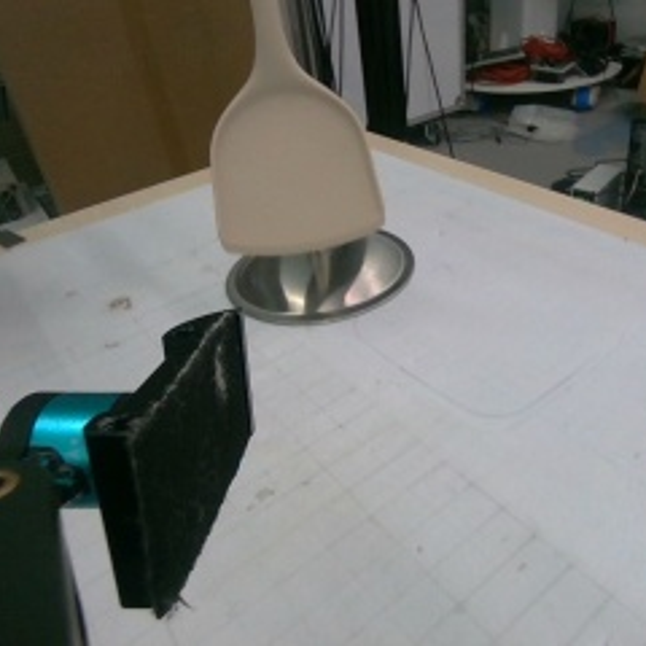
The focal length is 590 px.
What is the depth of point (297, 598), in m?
0.24
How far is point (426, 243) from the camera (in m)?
0.49
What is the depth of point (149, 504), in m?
0.07
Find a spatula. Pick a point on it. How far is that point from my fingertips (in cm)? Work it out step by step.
Where the fingertips would meet: at (441, 356), depth ≈ 11.2 cm
Spatula: at (297, 203), depth ≈ 36.9 cm
Ahead = object depth - fingertip depth = 36.9 - 11.2 = 25.7 cm
Right of the fingertips ≈ -7.0 cm
Down from the fingertips ≈ -8.1 cm
Total distance = √(ahead² + right² + down²) = √(25.7² + (-7.0)² + (-8.1)²) = 27.8 cm
